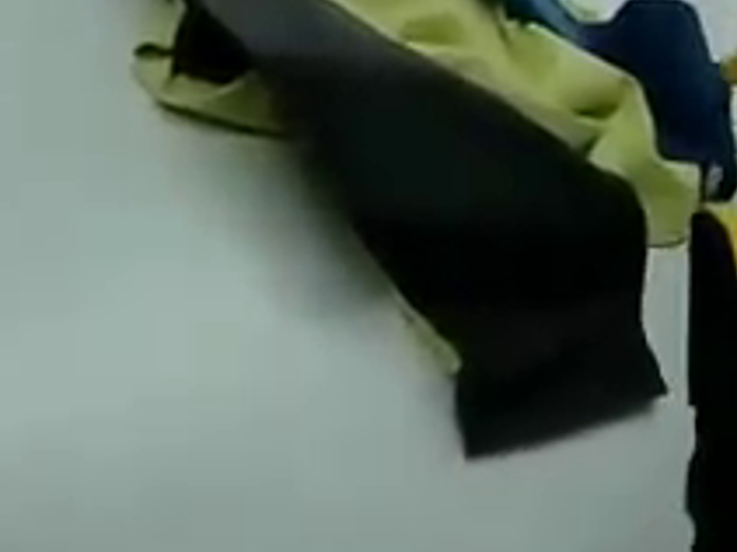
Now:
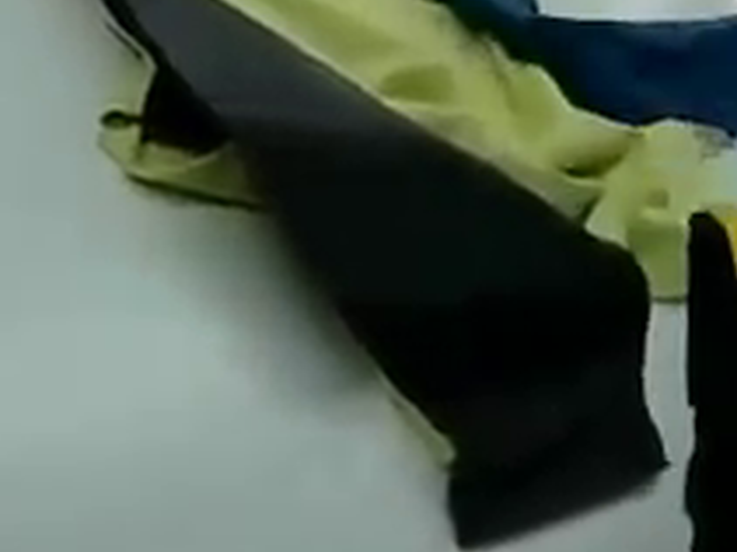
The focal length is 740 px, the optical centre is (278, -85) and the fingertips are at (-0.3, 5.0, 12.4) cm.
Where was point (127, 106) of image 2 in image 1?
[159, 40]
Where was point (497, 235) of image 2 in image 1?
[505, 163]
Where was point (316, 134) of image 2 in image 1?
[338, 68]
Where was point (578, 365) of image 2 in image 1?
[578, 299]
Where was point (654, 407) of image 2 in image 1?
[652, 334]
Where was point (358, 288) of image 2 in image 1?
[373, 207]
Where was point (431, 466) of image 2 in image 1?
[439, 375]
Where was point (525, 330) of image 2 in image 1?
[529, 250]
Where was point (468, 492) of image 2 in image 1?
[473, 403]
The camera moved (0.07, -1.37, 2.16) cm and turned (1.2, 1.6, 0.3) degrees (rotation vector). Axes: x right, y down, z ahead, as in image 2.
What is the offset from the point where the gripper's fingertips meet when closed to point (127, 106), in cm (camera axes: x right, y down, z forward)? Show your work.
In image 1: (159, 40)
Lens distortion: too large to triangulate
Estimated depth ≈ 27.5 cm
Right of the camera ≈ -5.8 cm
Down from the camera ≈ 7.4 cm
Offset = (right, down, depth) − fingertips = (-5.8, 7.4, 27.5) − (-0.3, 5.0, 12.4) = (-5.5, 2.4, 15.1) cm
Would closing now pinch that exact spot? no
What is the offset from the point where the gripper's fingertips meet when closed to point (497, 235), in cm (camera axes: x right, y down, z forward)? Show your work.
In image 1: (505, 163)
Lens distortion: too large to triangulate
Estimated depth ≈ 21.4 cm
Right of the camera ≈ 7.1 cm
Down from the camera ≈ 10.3 cm
Offset = (right, down, depth) − fingertips = (7.1, 10.3, 21.4) − (-0.3, 5.0, 12.4) = (7.4, 5.3, 9.0) cm
Would closing now pinch that exact spot? no
